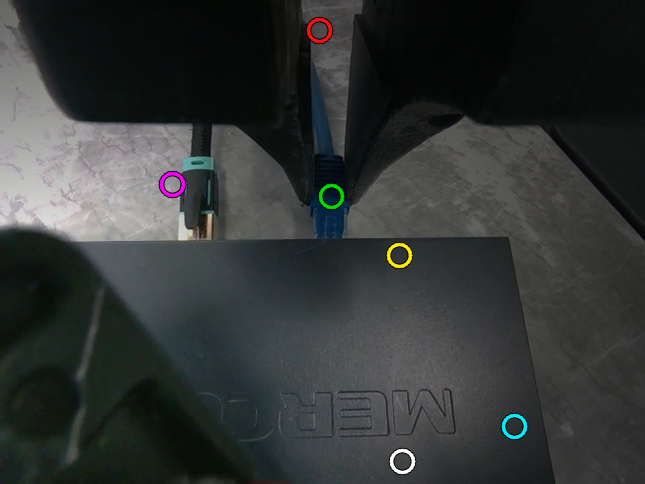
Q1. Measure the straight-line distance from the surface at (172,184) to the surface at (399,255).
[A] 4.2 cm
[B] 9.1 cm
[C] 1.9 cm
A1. [B] 9.1 cm

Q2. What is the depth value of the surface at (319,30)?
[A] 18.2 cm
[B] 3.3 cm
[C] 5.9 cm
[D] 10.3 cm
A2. [A] 18.2 cm

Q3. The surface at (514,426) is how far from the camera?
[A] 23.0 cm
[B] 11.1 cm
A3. [B] 11.1 cm

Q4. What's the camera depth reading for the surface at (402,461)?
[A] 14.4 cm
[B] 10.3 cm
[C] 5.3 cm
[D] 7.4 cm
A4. [B] 10.3 cm

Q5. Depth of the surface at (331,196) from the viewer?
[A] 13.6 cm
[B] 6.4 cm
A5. [A] 13.6 cm

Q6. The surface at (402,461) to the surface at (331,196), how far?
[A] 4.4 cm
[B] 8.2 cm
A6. [B] 8.2 cm

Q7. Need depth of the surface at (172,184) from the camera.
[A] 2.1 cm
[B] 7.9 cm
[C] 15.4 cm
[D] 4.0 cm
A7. [C] 15.4 cm

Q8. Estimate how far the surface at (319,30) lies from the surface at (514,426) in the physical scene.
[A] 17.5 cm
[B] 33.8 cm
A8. [A] 17.5 cm

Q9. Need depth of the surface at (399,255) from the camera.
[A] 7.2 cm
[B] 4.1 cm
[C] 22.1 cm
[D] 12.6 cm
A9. [D] 12.6 cm

